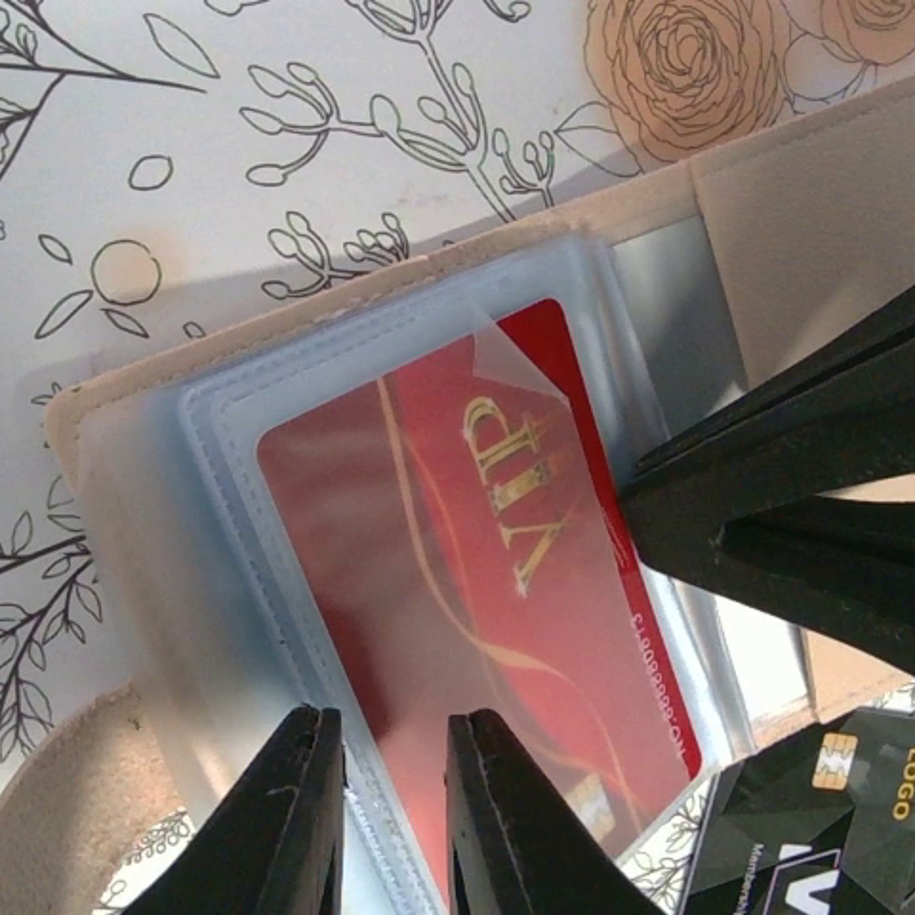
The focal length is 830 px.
Question: Robot, is the red VIP card seen at (437, 475) under 0.091m from your finger tips?
1) Yes
2) No
Answer: 1

Question: The top black card seen at (814, 814) — depth?
1) 0.09m
2) 0.16m
Answer: 2

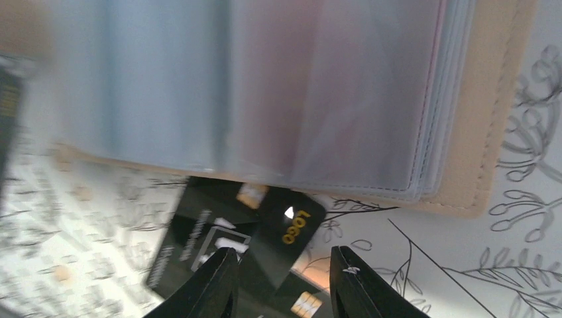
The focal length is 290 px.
Question: Robot, is the black Vip card seen at (260, 220) under 0.04m from your finger tips?
1) Yes
2) No
Answer: 1

